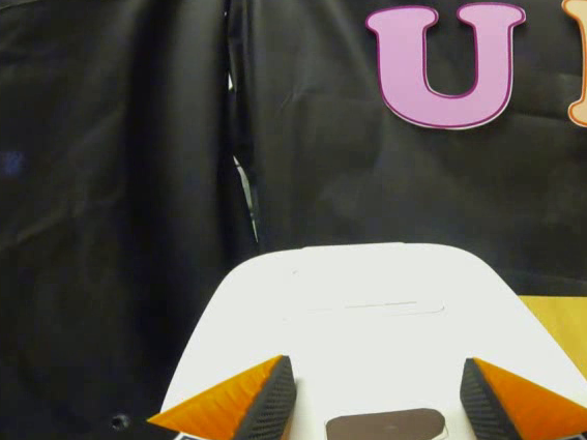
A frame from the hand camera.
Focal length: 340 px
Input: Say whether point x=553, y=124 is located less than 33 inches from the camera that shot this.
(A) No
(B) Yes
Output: B
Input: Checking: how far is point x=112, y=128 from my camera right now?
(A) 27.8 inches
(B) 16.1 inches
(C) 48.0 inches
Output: B
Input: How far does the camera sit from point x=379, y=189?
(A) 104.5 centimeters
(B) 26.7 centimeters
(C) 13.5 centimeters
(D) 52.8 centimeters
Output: D
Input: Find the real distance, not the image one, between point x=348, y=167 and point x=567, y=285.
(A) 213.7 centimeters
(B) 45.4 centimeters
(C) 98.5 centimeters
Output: B
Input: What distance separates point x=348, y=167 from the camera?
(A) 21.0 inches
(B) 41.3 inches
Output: A
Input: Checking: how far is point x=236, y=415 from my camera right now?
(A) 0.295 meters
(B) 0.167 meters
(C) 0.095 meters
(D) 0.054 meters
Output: C
